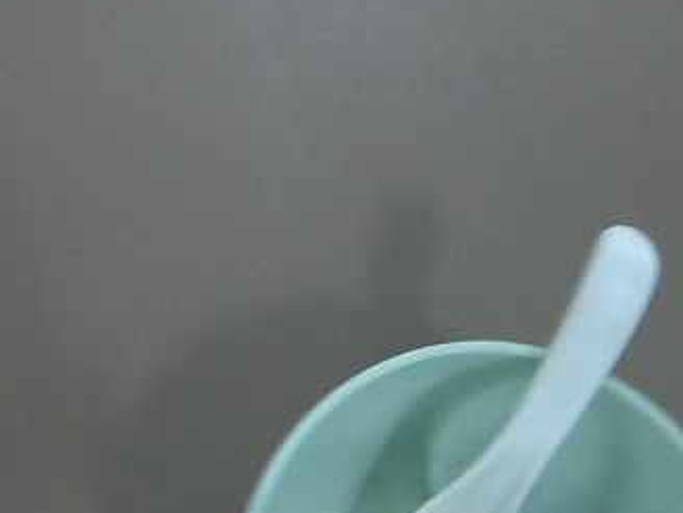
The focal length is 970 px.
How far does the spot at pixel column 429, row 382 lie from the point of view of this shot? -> ~27.8 centimetres
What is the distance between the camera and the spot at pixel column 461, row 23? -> ~34.6 centimetres
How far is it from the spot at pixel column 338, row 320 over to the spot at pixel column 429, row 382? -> ~4.8 centimetres
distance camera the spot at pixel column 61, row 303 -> ~30.4 centimetres
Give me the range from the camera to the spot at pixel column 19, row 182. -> ~31.1 centimetres
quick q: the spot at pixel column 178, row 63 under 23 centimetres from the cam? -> no
